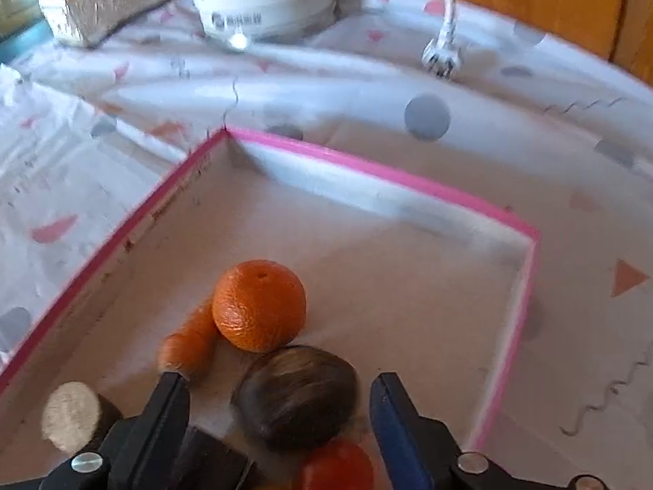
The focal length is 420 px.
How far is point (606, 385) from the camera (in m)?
0.153
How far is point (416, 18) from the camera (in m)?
0.352
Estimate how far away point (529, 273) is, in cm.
15.7
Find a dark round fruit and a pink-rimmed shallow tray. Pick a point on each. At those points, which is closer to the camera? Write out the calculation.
Dark round fruit: pixel (293, 400), depth ~ 14.2 cm
Pink-rimmed shallow tray: pixel (418, 277), depth ~ 19.6 cm
Comparison: 14.2 < 19.6
Answer: dark round fruit
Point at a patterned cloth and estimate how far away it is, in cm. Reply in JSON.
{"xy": [566, 142], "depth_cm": 21.2}
